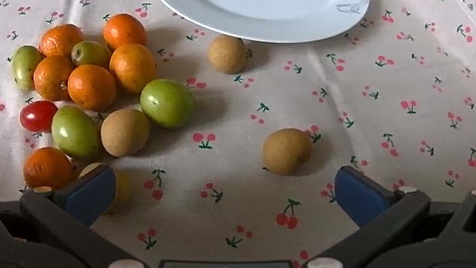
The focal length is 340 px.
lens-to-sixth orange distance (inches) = 6.5
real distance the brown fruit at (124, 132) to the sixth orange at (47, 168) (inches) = 2.0
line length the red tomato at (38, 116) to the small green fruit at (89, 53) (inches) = 2.2
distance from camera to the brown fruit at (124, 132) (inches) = 7.3
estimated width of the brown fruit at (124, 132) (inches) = 1.2
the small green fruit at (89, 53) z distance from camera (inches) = 8.5
